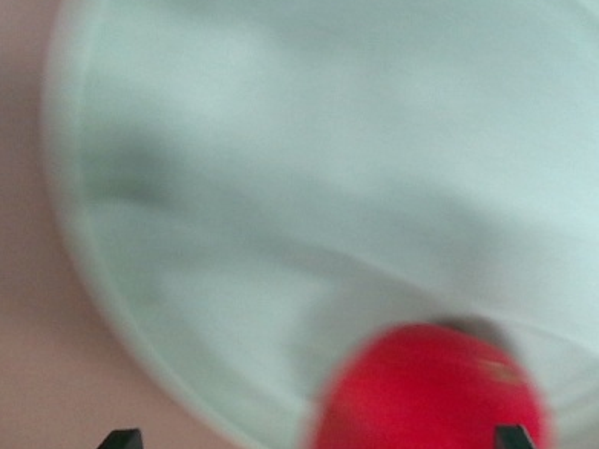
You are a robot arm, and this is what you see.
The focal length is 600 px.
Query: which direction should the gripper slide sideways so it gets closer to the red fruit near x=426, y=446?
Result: right
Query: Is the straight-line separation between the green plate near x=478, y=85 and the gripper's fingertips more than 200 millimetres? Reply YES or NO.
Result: NO
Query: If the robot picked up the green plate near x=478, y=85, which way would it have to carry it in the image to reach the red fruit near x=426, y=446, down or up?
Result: down
